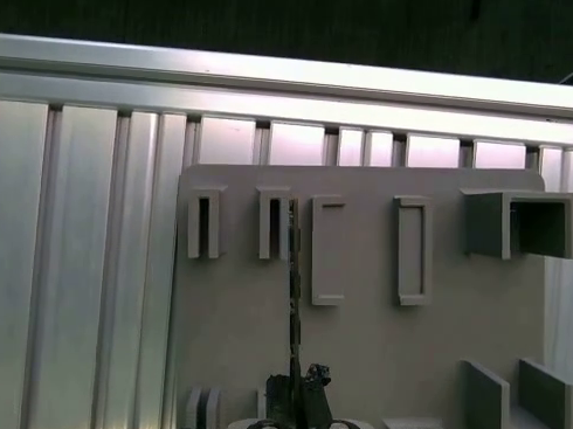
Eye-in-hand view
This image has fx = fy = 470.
how far is the grey fixture @ (382, 358) from the spot at (561, 284) in real life
Answer: 11.6 cm
Compute the depth of the spot at (496, 82) in camera coordinates.
Answer: 27.3 cm
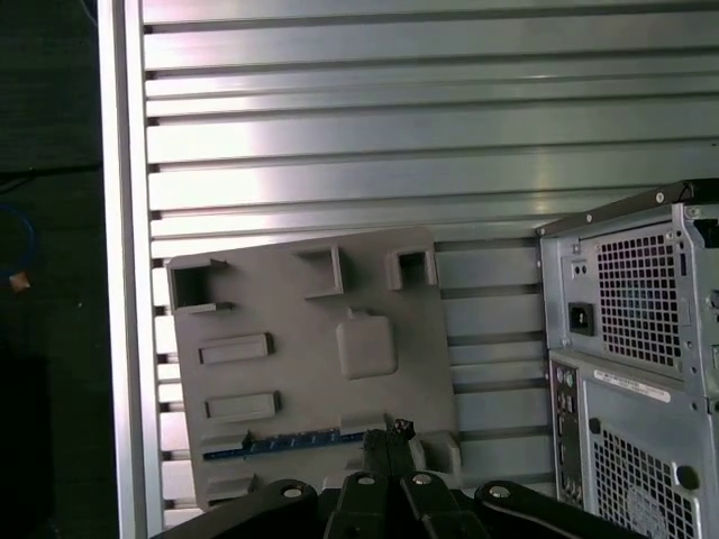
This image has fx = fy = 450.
how far is the spot at (284, 440) from the spot at (297, 69) in real life
Answer: 30.5 cm
Compute the depth of the grey moulded block @ (291, 291) in camera coordinates.
Answer: 36.2 cm
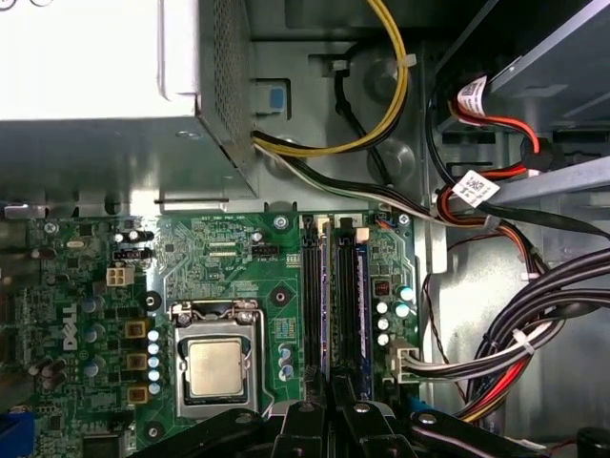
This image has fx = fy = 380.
how far is the spot at (567, 372) from the power supply @ (104, 85) in real life
Answer: 29.7 cm
Compute the depth of the spot at (577, 117) in camera coordinates.
Answer: 20.9 cm
